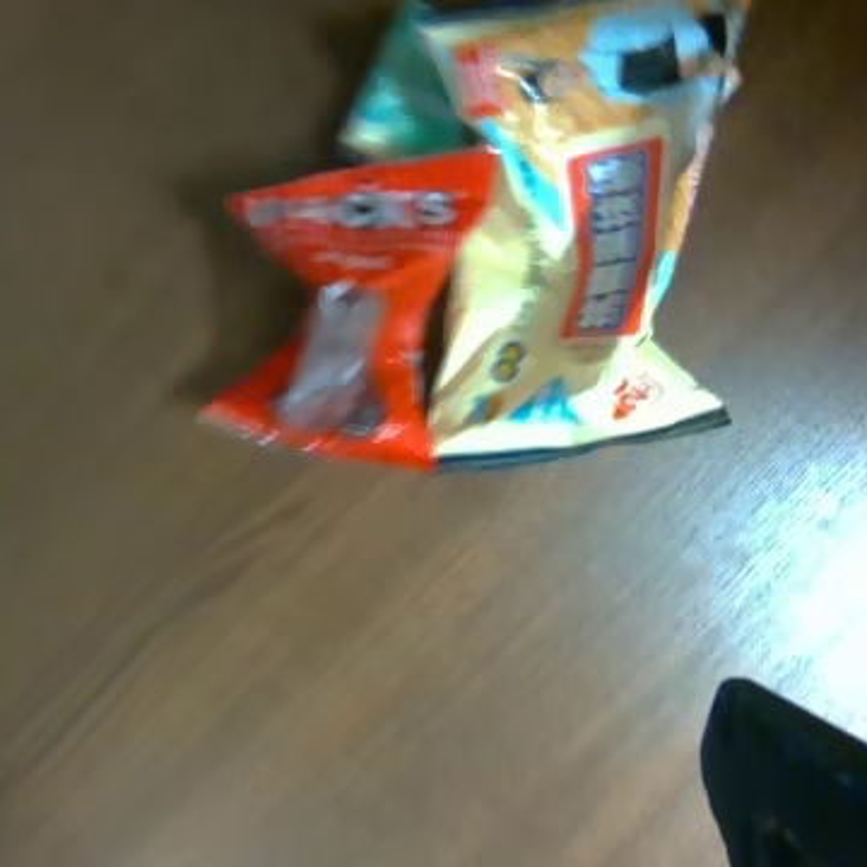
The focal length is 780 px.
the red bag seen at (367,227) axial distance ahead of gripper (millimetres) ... 277
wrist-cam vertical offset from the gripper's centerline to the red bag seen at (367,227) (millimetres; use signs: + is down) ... -10
